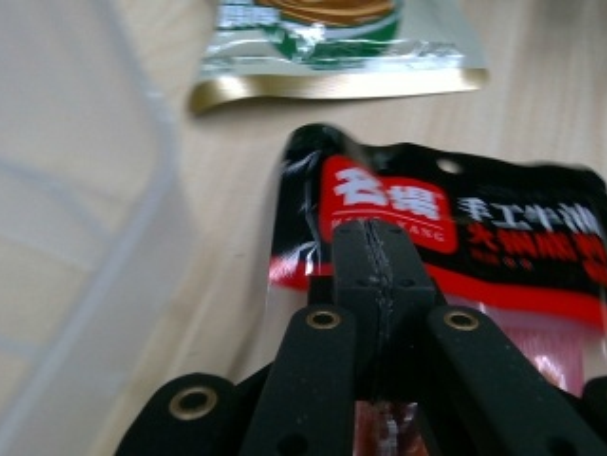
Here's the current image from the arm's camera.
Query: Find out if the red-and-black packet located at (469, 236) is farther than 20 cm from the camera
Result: nope
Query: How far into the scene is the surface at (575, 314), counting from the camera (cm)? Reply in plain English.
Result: From where the picture was taken, the surface at (575, 314) is about 10.6 cm away.
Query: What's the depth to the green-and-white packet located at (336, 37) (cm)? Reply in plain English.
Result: Looking through the camera, the green-and-white packet located at (336, 37) is about 16.2 cm away.
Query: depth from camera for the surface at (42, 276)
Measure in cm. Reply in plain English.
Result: The camera is separated from the surface at (42, 276) by 13.6 cm.
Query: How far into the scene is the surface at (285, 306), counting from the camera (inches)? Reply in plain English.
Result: Measured from the camera, the surface at (285, 306) is 3.9 in away.
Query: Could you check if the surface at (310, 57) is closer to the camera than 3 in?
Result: nope
